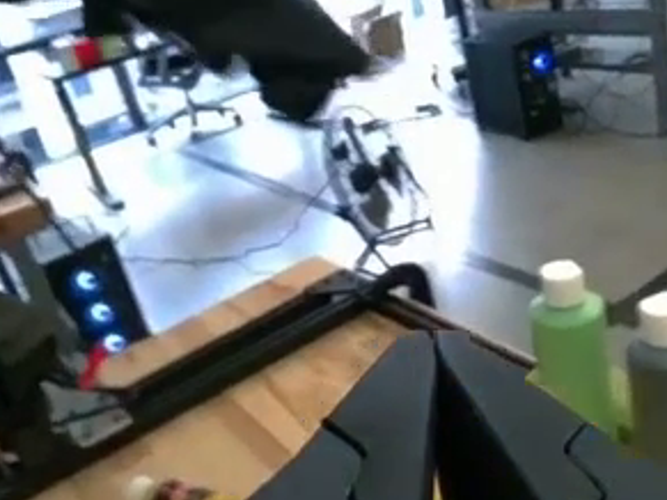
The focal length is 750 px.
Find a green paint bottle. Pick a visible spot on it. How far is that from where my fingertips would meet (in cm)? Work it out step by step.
Where the fingertips would meet: at (447, 366), depth ≈ 10.9 cm
Green paint bottle: at (569, 308), depth ≈ 49.4 cm
Ahead = object depth - fingertip depth = 49.4 - 10.9 = 38.5 cm
Right of the fingertips ≈ 11.8 cm
Down from the fingertips ≈ 2.7 cm
Straight-line distance = sqrt(ahead^2 + right^2 + down^2) = sqrt(38.5^2 + 11.8^2 + 2.7^2) = 40.4 cm
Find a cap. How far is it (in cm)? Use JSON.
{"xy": [665, 326], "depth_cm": 42.9}
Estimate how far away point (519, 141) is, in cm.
364.7
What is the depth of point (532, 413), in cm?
7.7
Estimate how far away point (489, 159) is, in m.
3.521
